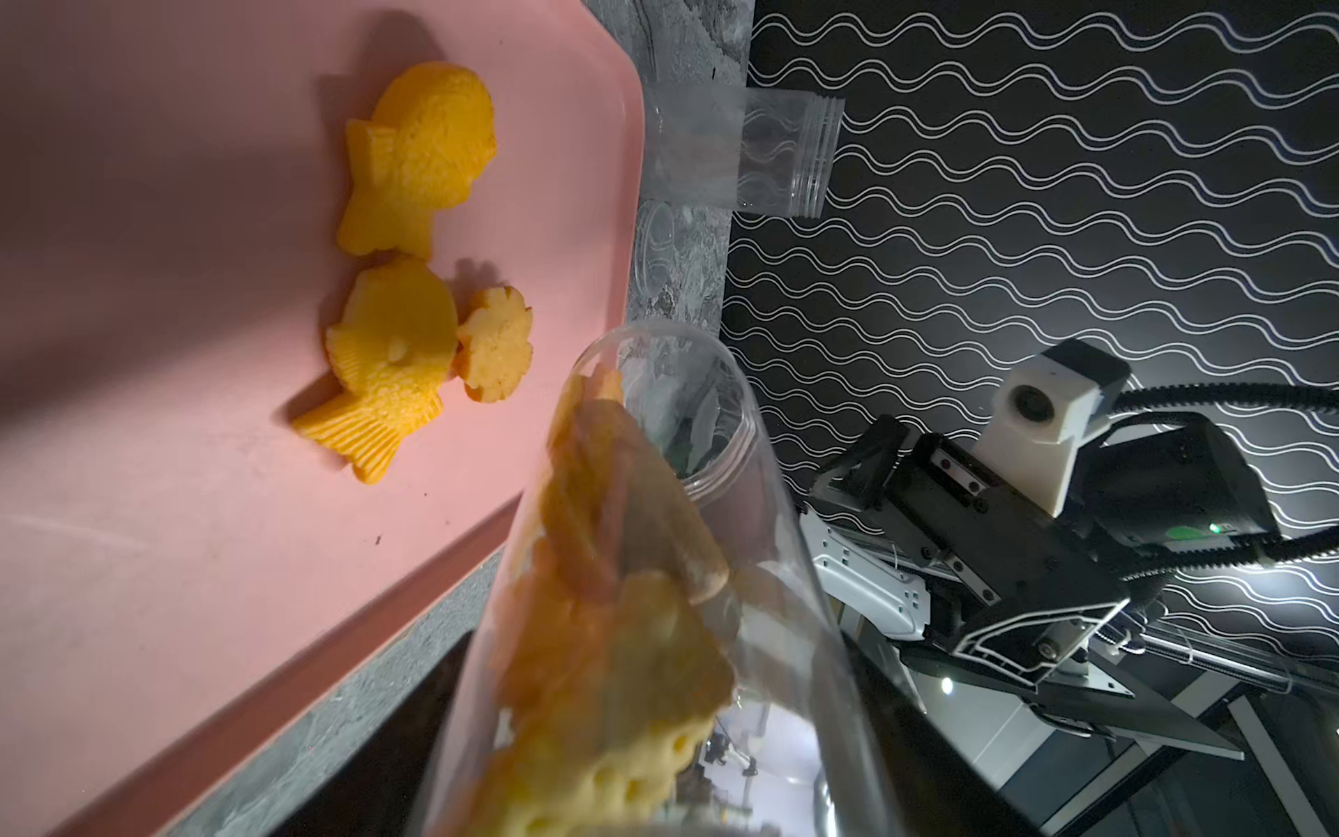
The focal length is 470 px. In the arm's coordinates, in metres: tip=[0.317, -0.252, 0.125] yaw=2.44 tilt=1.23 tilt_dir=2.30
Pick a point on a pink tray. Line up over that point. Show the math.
Pink tray: at (211, 573)
Going straight down, the gripper lands at: (280, 518)
Offset right in the image ~ -0.016 m
Offset up in the image ~ -0.001 m
Image right, in the arm's axes = (cos(yaw), sin(yaw)) = (cos(2.44), sin(2.44)) = (-0.764, 0.645)
Image up, in the arm's axes = (-sin(yaw), cos(yaw)) = (-0.645, -0.764)
Move = offset right * image right + offset up * image up = -0.016 * (-0.764, 0.645) + (-0.001) * (-0.645, -0.764) = (0.013, -0.010) m
Target = tip + move = (0.317, -0.252) + (0.013, -0.010) = (0.330, -0.262) m
Length of the move = sqrt(0.013**2 + (-0.010)**2) = 0.016 m
Lined up before the move (within 0.02 m)? 0.016 < 0.02, so yes
